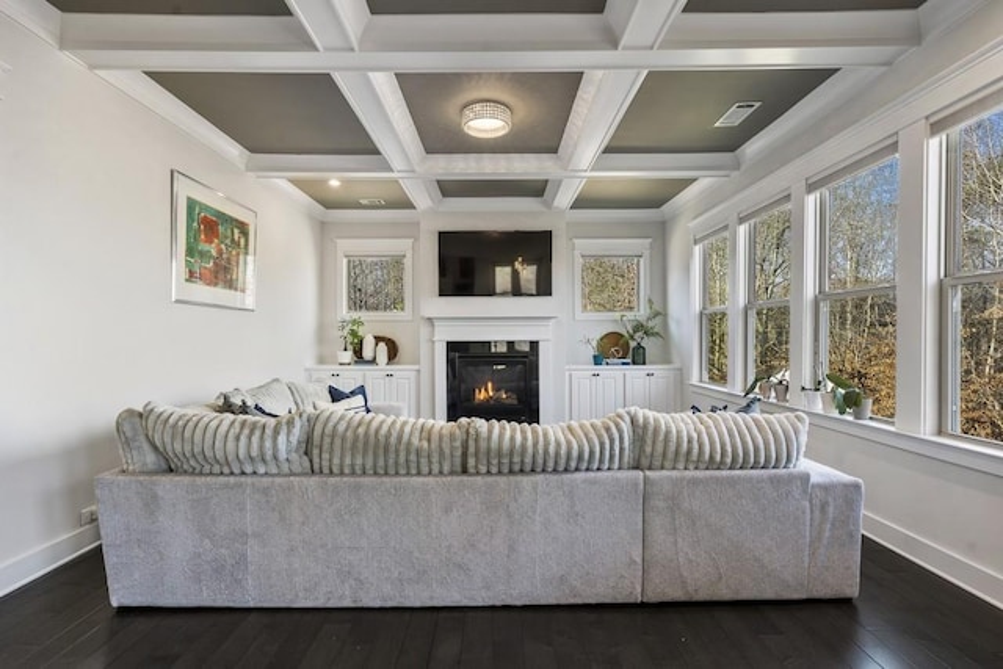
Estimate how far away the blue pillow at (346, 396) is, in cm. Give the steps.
Opposite edges: (330, 399), (367, 398)
True span ≈ 29.6 cm
Apparent span = √((367 − 330)² + (399 − 398)²) = 37 px
Focal length ≈ 530 px
Depth = focal length × true span ÷ apparent span = 530 × 29.6 ÷ 37 = 424.0 cm
